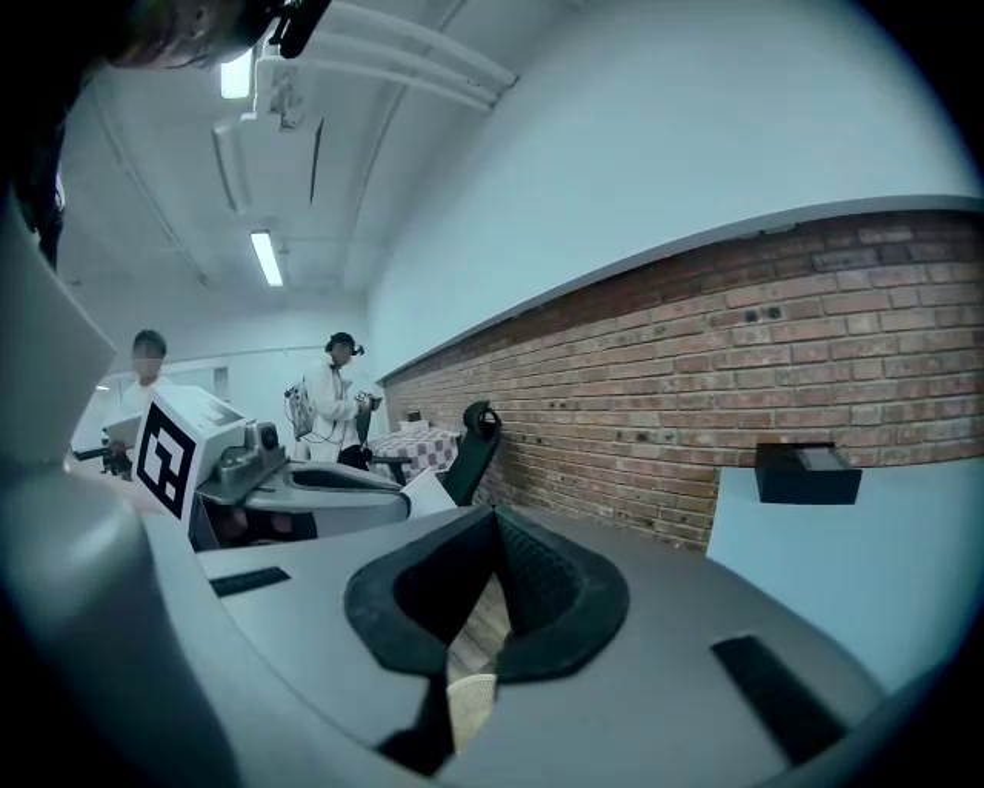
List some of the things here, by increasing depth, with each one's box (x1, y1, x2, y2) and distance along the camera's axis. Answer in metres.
- black office chair: [369, 400, 501, 506], 1.113 m
- checkered tablecloth: [369, 428, 458, 482], 1.625 m

